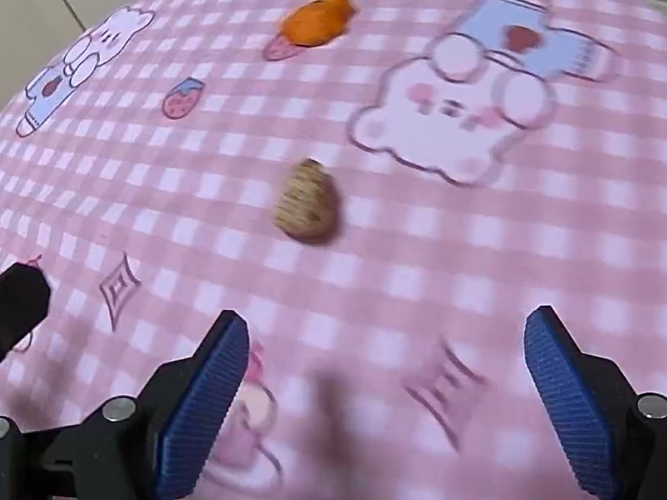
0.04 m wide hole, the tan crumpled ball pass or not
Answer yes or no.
Yes.
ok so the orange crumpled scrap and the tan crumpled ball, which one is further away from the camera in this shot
orange crumpled scrap
